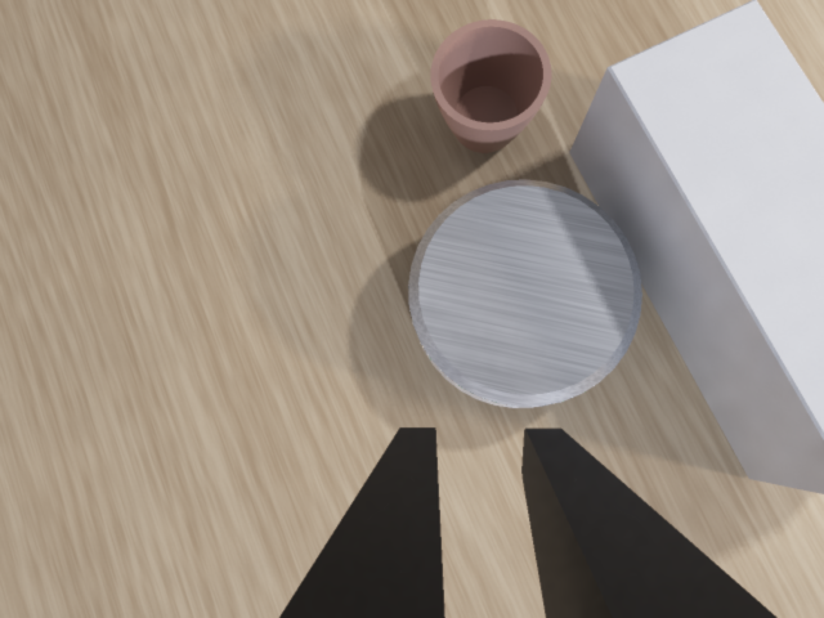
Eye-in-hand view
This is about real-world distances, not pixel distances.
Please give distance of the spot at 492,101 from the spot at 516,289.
0.093 metres
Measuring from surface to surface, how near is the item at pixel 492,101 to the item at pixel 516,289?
0.018 metres
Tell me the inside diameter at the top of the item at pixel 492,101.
0.039 metres
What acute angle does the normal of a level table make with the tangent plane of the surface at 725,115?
90 degrees
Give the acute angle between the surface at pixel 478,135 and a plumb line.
9 degrees
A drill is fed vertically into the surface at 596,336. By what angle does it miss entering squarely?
0 degrees
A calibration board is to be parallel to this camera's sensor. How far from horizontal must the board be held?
11 degrees
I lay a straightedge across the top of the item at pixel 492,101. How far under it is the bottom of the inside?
0.032 metres
